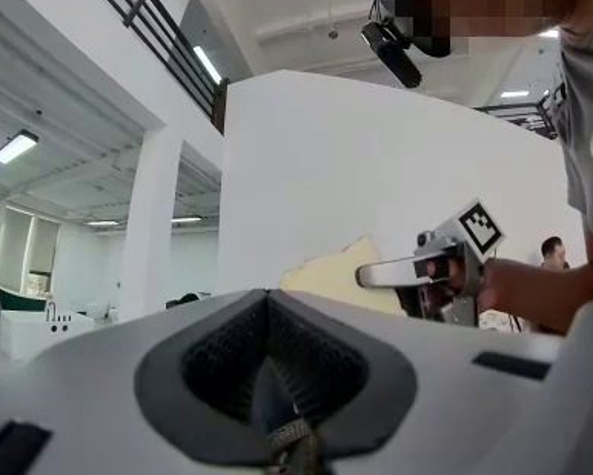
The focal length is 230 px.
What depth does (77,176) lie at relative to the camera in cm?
226.7

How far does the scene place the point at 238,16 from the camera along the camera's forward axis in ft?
9.830

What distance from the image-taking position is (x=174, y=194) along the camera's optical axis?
1.588 m

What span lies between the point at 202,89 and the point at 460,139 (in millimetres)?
2990

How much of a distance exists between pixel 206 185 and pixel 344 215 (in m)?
2.382

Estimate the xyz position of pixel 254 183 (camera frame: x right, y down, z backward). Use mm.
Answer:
(-435, -553, -2337)

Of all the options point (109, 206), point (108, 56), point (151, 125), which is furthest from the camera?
point (109, 206)

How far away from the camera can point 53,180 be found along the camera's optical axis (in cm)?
238.3

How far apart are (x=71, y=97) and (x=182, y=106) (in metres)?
1.029

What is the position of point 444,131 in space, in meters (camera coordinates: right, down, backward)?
(1.547, -0.979, -2.039)

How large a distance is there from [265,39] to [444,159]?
15.836 ft

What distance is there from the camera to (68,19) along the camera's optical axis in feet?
1.597

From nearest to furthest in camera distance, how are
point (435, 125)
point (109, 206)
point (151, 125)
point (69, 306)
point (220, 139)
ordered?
point (151, 125)
point (435, 125)
point (220, 139)
point (109, 206)
point (69, 306)

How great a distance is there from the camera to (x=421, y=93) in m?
6.162

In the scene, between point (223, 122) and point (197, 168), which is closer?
point (197, 168)

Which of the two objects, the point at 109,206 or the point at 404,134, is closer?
the point at 404,134

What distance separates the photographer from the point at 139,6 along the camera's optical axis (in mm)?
1027

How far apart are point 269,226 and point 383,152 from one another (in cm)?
132.4

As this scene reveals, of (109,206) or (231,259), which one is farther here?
(109,206)

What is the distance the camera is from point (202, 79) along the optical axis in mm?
2243

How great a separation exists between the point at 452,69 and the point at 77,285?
1268.6 cm

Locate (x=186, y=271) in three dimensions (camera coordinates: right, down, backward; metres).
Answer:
(-2.656, 0.927, -5.420)

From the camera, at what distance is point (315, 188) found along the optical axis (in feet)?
7.259
